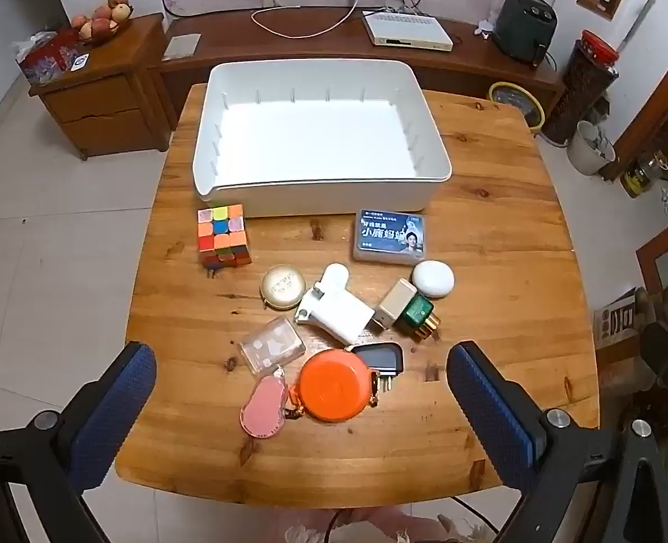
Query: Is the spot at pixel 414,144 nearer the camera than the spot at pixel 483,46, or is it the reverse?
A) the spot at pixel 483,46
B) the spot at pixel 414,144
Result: B) the spot at pixel 414,144
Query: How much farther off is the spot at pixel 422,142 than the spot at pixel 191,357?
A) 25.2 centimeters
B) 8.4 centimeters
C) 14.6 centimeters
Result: B) 8.4 centimeters
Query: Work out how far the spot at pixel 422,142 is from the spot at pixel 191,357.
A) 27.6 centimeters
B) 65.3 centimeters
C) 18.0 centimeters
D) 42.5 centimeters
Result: D) 42.5 centimeters
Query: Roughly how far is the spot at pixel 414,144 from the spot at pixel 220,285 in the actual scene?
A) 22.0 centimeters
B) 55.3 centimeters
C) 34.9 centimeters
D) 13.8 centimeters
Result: C) 34.9 centimeters
